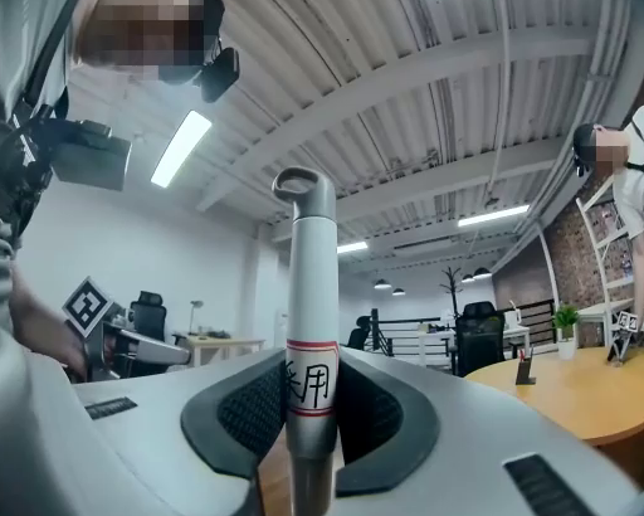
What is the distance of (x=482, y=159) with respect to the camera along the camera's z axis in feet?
7.367

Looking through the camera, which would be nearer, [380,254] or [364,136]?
[364,136]

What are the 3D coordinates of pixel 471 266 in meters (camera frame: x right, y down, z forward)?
(5.142, 0.326, 5.728)

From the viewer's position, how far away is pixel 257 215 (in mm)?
4321

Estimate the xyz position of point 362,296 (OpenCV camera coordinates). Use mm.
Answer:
(1565, 1472, 7219)

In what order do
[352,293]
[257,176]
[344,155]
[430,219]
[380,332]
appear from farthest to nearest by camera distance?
[352,293]
[380,332]
[430,219]
[257,176]
[344,155]

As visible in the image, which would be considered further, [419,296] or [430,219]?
[419,296]

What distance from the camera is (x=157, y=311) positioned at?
91.76 inches

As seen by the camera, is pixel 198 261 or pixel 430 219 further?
pixel 430 219

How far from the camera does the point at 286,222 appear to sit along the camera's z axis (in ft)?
14.514

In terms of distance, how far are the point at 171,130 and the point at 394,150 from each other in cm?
315.2

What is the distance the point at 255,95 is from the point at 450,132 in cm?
252.0

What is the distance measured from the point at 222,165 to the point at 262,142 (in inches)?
36.62

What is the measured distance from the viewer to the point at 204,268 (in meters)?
3.342

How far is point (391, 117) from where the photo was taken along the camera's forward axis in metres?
1.944

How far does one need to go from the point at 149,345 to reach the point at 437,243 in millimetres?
5893

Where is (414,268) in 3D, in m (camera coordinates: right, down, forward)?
(3.232, 0.391, 6.377)

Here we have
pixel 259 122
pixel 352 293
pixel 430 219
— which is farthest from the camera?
pixel 352 293

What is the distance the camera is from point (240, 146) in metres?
2.359

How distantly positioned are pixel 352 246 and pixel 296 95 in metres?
3.126

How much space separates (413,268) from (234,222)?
5816 millimetres

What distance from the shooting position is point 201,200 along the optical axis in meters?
3.139

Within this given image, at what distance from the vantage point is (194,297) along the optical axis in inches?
121.89
